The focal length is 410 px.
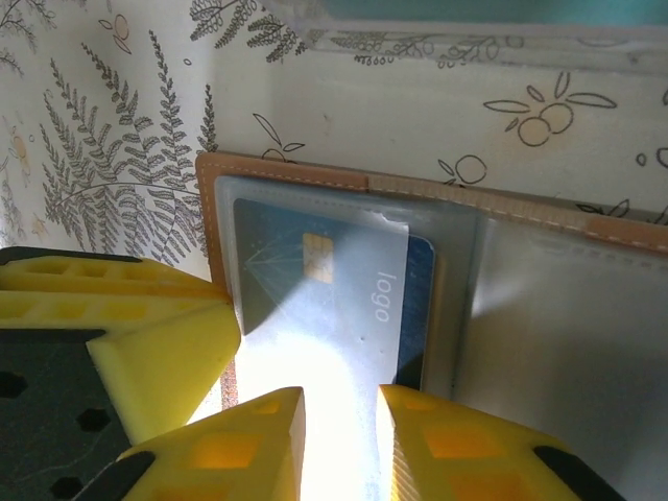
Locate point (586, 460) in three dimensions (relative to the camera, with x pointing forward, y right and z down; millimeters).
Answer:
(77, 48, 41)

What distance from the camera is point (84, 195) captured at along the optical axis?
0.595ft

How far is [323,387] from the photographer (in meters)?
0.107

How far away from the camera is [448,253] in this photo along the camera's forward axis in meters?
0.078

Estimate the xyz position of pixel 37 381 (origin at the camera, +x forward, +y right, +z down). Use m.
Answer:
(0.081, -0.060, 0.026)

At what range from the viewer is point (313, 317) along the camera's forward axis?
10.2 centimetres

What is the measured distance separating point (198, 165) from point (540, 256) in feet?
0.326

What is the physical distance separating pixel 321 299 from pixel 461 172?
0.141ft

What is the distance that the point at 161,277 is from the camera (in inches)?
4.88

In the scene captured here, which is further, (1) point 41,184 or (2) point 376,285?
(1) point 41,184

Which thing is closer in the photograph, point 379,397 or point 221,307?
point 379,397

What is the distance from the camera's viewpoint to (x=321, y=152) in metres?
0.098

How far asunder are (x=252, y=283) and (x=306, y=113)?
0.157ft

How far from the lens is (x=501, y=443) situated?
0.212ft

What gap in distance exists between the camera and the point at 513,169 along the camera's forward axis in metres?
0.074

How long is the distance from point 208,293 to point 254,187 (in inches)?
1.46

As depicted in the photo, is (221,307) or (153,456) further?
(221,307)

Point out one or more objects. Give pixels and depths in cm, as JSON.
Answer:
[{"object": "blue credit card", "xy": [415, 303], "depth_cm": 8.3}]
